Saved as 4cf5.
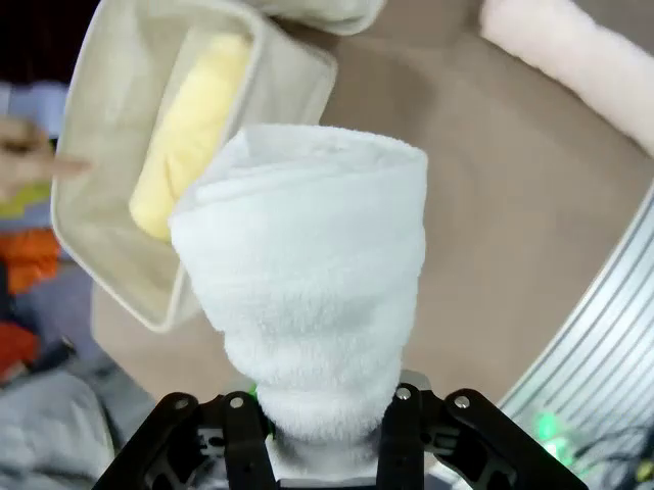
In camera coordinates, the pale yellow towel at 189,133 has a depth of 33.6 cm.
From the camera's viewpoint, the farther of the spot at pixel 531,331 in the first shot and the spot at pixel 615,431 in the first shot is the spot at pixel 615,431 in the first shot.
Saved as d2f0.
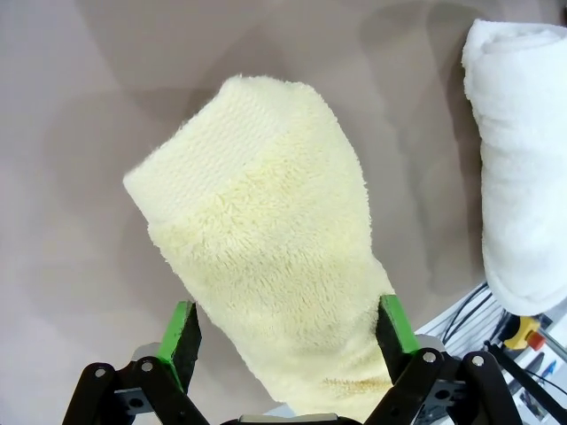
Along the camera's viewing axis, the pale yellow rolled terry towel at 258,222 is 10.6 cm out.
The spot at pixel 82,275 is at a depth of 15.8 cm.
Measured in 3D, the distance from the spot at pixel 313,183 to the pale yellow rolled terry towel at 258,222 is 2.3 cm.
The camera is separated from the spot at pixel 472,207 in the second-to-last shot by 32.4 cm.
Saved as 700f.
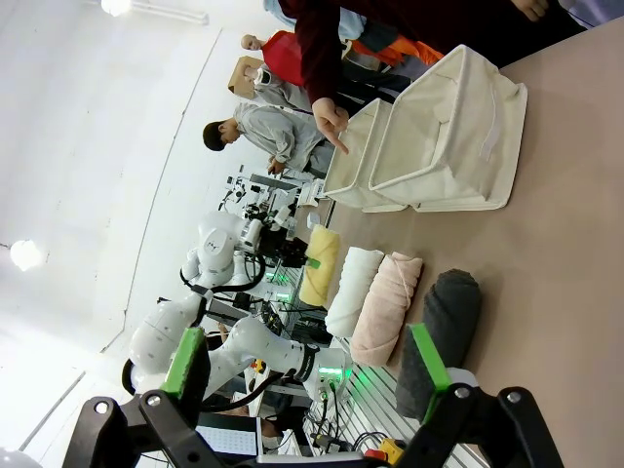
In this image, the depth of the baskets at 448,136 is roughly 42.5 cm.
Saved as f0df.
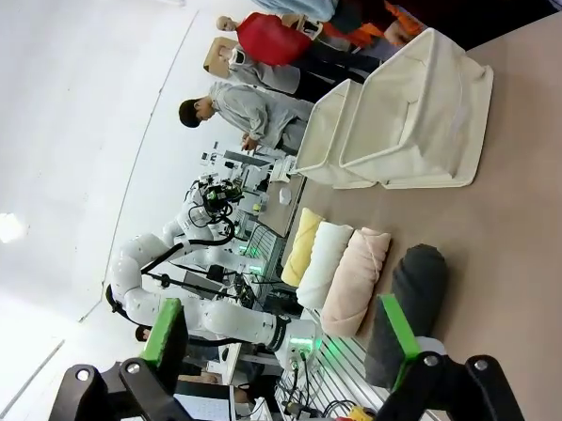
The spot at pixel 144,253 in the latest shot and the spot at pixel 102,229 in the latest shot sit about 449.4 cm from each other.
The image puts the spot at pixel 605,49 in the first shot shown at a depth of 18.7 cm.
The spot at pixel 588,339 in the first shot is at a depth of 42.9 cm.
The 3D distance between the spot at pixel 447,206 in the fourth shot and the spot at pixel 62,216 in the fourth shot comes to 560.4 cm.
